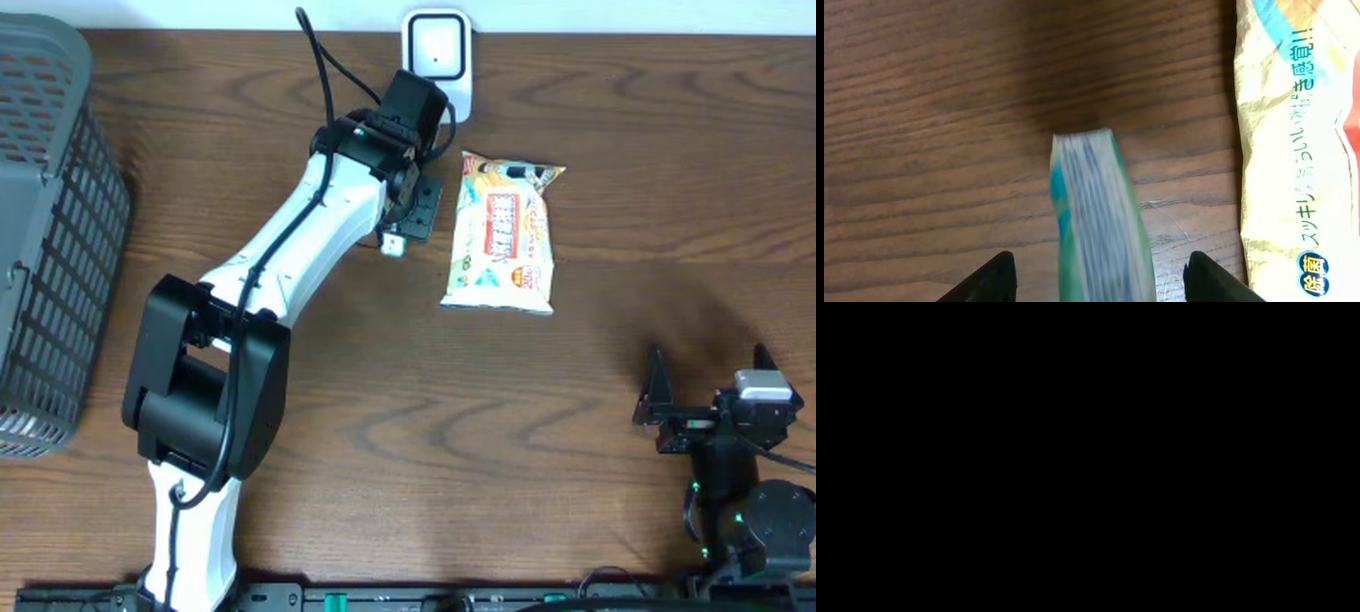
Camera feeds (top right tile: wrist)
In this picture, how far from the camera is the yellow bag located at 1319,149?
12.5 cm
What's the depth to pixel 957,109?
16.3 cm
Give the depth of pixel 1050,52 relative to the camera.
15.8 cm
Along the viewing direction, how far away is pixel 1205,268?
7.8 cm
